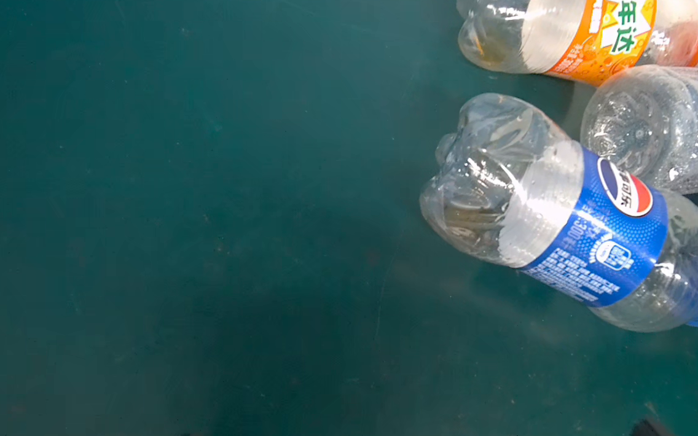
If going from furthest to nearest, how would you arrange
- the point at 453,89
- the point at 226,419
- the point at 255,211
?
1. the point at 453,89
2. the point at 255,211
3. the point at 226,419

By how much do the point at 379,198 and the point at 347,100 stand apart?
4.8cm

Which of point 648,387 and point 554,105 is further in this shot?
point 554,105

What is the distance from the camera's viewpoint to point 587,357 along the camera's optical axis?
182mm

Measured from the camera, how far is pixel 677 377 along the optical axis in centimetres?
18.5

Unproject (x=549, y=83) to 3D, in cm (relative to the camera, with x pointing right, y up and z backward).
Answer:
(11.7, 7.3, -22.1)

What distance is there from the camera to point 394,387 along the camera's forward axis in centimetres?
16.7

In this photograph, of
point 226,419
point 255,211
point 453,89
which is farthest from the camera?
point 453,89

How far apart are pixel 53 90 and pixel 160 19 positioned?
0.05 meters

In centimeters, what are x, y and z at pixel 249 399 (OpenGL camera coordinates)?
(-3.4, -6.1, -15.9)

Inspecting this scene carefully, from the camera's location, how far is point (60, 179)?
17.1 cm

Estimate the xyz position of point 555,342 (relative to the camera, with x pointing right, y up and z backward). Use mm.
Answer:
(96, -54, -181)

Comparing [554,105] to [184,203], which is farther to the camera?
[554,105]

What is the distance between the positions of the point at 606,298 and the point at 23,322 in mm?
210

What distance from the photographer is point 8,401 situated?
151 mm

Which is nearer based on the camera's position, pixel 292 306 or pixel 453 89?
pixel 292 306

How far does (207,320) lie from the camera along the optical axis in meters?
0.16

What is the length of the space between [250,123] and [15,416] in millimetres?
120

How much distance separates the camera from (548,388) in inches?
6.90

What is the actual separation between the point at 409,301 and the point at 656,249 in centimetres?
9.9

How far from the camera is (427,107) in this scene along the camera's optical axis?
203mm

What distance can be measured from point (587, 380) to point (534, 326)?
0.03 metres

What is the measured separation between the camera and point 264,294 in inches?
6.67
